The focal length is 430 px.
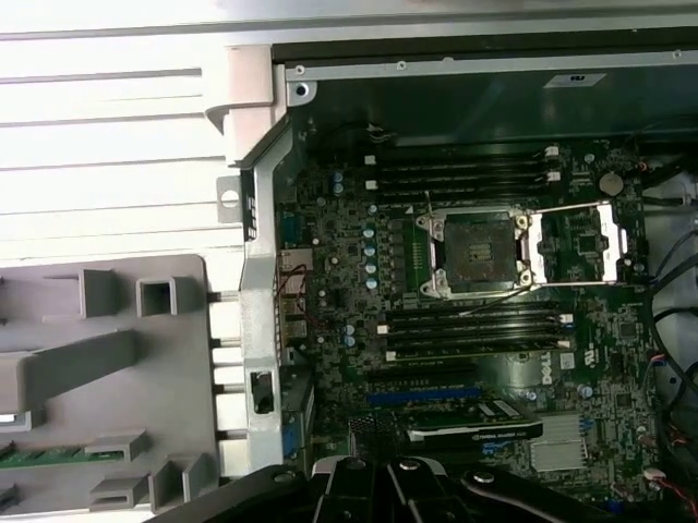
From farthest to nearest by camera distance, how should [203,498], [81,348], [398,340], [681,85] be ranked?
[398,340] > [81,348] > [681,85] > [203,498]

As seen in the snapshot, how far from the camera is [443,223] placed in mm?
356

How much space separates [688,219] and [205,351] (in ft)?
1.432

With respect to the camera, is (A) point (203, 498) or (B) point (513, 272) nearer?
(A) point (203, 498)

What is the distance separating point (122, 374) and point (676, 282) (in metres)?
0.484

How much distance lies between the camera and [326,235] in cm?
35.6

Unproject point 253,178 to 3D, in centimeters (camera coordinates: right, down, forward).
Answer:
(-4.8, -4.5, 22.3)

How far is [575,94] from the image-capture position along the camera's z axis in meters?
0.269

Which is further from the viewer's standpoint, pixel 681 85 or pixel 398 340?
pixel 398 340

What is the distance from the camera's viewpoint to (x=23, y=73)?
37.6cm

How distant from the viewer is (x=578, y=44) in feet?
0.691

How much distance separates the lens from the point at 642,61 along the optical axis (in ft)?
0.694

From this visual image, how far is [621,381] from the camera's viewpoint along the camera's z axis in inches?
14.10

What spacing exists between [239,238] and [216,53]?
0.187 metres

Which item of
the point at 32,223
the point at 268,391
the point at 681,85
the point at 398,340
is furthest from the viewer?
the point at 32,223

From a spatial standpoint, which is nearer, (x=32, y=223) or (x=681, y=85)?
(x=681, y=85)

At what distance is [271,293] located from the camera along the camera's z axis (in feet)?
0.670

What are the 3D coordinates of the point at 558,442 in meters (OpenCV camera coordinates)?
(0.173, 0.144, 0.349)

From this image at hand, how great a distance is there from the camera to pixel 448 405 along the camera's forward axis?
1.051ft

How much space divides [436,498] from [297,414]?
0.522 ft

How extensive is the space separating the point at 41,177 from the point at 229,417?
0.266 metres

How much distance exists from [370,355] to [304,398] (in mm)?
93

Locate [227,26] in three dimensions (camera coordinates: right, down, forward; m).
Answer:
(-0.106, -0.213, 0.381)
